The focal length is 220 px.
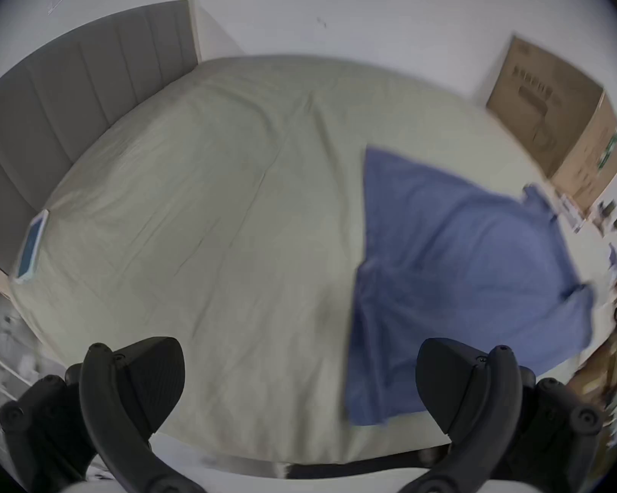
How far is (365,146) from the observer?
1.132 feet

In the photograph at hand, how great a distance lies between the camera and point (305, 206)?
0.27 m

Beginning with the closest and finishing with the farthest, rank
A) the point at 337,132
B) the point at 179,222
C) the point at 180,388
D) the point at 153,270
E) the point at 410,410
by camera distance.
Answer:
the point at 180,388 → the point at 410,410 → the point at 153,270 → the point at 179,222 → the point at 337,132

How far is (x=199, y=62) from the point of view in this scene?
0.69m

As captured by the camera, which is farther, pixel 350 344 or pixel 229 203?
pixel 229 203

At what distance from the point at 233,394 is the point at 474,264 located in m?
0.32

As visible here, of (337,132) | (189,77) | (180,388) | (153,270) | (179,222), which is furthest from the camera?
(189,77)

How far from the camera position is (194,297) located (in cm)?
20.0

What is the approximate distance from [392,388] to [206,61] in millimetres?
1324

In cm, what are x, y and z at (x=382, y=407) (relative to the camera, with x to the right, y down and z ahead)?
(7.1, 15.4, 16.1)

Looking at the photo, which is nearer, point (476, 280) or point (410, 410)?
point (410, 410)

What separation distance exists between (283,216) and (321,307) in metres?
0.12

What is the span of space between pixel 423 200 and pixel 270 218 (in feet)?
0.73

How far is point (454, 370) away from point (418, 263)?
19.6 centimetres

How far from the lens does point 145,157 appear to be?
31.7 cm

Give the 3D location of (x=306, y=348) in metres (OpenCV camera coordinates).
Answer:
(-0.001, 0.095, 0.187)

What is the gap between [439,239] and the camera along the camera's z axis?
253mm

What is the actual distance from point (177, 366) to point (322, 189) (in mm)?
260

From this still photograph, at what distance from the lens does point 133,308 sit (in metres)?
0.18

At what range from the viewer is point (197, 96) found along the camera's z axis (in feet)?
1.55

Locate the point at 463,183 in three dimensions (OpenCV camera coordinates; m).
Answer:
(0.291, -0.114, 0.325)

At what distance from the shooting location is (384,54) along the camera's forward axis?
671mm
